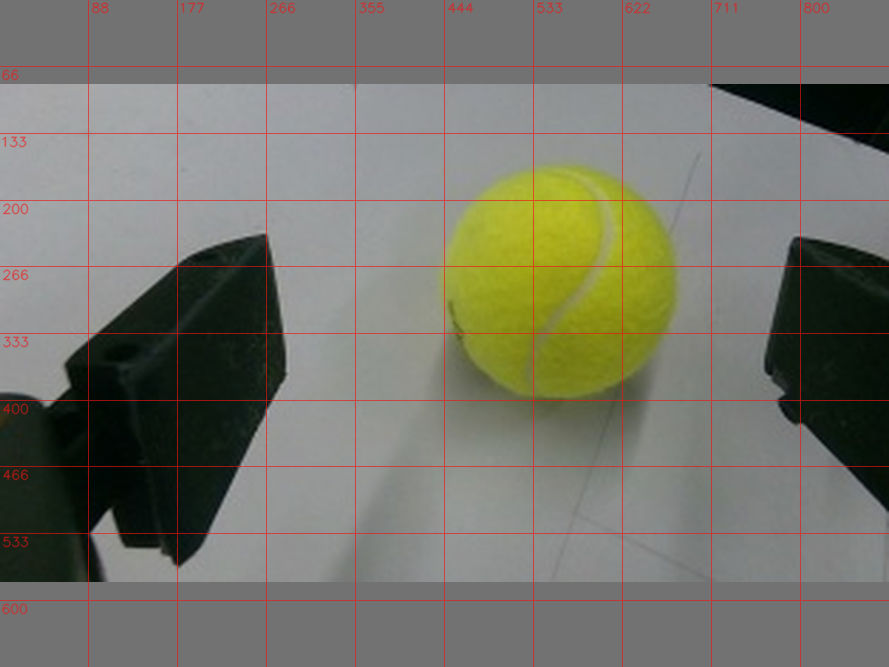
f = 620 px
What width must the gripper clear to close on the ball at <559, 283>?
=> 6.3 cm
